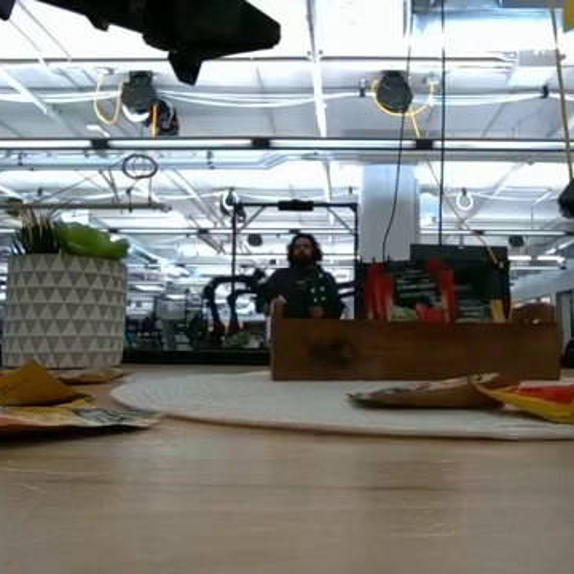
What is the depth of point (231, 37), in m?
0.384
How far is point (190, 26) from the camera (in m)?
0.365
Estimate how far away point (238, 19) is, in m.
0.378
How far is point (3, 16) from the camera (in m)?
0.390
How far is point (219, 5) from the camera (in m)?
0.376
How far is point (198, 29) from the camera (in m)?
0.370
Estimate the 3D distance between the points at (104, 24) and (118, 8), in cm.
3.8
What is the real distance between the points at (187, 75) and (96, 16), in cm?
8.2
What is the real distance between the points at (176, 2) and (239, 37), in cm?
5.0
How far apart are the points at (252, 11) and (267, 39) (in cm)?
2.0
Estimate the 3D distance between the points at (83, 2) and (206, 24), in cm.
8.9
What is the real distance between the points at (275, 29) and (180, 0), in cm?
6.9
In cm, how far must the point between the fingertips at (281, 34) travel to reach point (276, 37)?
0.9
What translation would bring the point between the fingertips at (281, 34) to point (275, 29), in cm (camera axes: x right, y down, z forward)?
-0.4, 0.1, -0.9
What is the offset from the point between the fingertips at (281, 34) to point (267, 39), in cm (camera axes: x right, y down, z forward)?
-1.0, 0.6, -0.5
